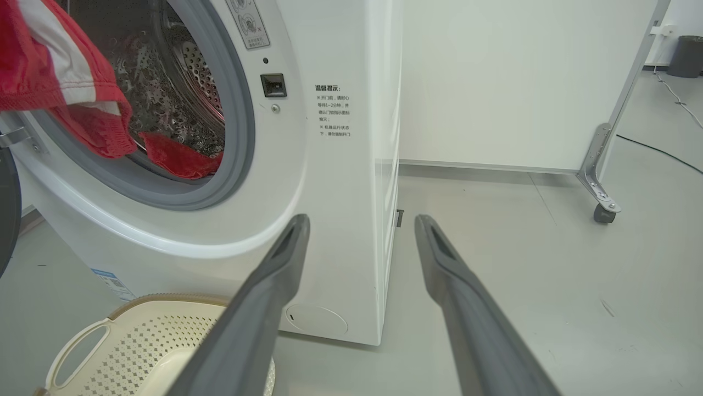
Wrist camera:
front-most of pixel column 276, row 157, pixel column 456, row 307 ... Pixel column 456, row 307.
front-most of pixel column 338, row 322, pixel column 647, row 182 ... Pixel column 338, row 322.
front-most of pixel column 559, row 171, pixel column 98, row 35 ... Pixel column 98, row 35.
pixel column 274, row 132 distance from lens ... 26.9 cm.
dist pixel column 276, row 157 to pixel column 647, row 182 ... 119.0 cm.
